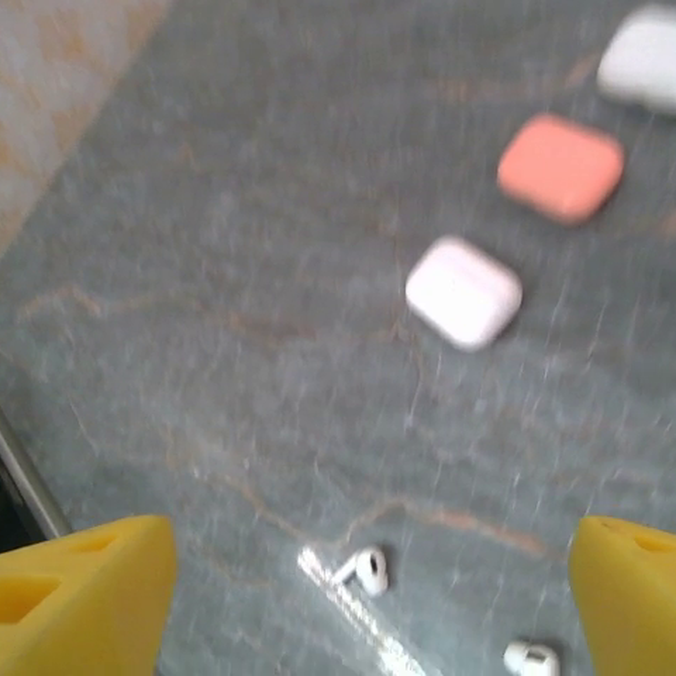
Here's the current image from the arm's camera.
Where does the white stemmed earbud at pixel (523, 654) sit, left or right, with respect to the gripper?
Right.
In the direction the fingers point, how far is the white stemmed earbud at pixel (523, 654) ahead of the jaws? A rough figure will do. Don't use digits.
Seventy-eight millimetres.
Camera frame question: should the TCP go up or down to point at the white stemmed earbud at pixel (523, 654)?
Down.
